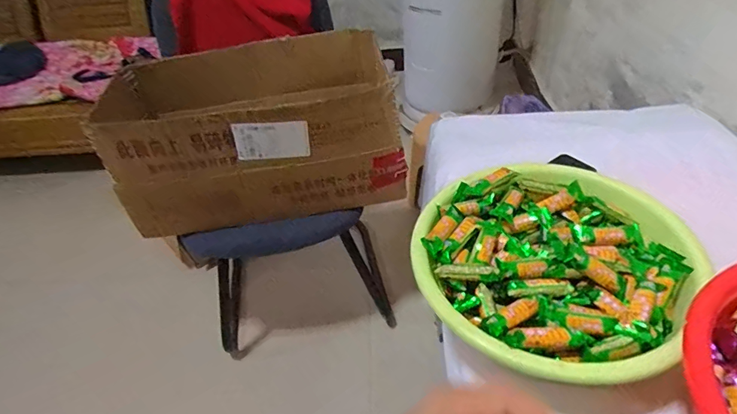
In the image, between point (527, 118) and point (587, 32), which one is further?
point (587, 32)

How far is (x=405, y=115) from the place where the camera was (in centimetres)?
187.1

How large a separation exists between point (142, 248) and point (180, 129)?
2.392 feet

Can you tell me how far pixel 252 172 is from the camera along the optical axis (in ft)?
2.728

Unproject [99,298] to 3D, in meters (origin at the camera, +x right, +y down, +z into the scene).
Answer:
(-0.843, 0.286, 1.395)

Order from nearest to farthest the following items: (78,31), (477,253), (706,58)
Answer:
(477,253)
(706,58)
(78,31)

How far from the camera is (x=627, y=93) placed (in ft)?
4.155

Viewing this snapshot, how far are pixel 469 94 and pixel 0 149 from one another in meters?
1.870

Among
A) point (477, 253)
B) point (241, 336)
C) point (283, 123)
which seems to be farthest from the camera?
point (241, 336)

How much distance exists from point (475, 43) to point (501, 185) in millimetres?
1156

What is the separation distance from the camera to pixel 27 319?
4.334 feet

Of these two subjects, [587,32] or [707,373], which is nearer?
[707,373]

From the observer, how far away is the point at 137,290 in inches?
56.83

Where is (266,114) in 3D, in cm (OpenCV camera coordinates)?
(-17.1, -15.5, 74.6)

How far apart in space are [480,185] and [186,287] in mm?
1122

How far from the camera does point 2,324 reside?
130.5 cm

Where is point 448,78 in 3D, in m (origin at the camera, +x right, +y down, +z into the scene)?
(0.314, -0.506, 1.747)

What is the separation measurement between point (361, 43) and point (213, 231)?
0.510 metres

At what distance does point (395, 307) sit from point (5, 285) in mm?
1159

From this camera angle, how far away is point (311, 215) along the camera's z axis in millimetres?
915

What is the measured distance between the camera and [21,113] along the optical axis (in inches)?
67.31

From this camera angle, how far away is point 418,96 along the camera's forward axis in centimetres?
182.9

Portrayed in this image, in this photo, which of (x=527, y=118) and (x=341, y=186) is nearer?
(x=341, y=186)
